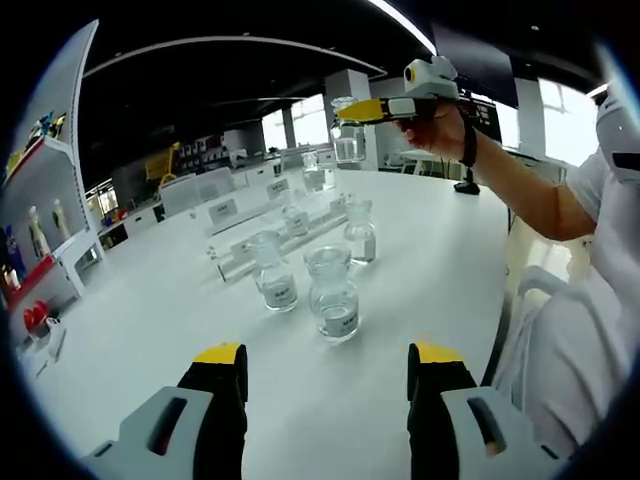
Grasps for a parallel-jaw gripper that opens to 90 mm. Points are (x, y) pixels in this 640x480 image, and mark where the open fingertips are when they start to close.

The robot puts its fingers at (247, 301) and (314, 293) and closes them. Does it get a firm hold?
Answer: No

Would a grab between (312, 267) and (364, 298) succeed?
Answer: Yes

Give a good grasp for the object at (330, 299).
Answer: [[297, 289], [365, 279]]

